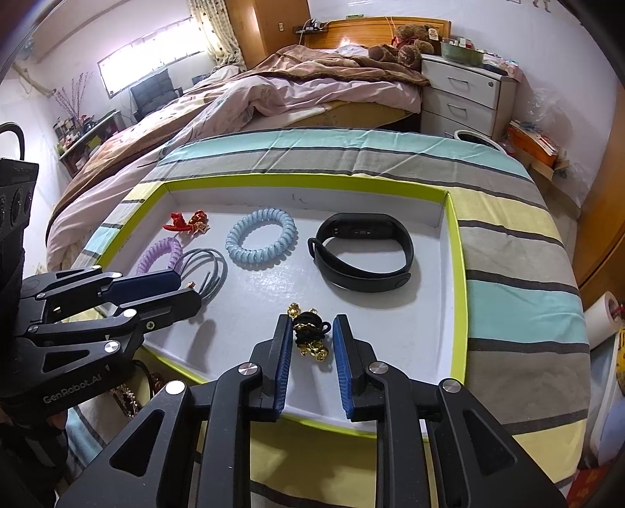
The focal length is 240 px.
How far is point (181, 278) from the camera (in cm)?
17.2
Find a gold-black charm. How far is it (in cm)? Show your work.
Location: (311, 328)
Endpoints: (306, 311), (321, 361)
Apparent span = √((321 - 306)² + (361 - 311)²) = 52 px
Real span ≈ 2.8 cm
Distance = focal length · real span / apparent span = 240 · 2.8 / 52 = 12.9 cm
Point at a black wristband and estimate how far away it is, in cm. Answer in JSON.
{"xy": [354, 226], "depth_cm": 15.7}
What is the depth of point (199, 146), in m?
0.345
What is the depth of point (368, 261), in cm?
15.6
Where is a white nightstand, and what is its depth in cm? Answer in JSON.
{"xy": [465, 96], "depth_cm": 68.6}
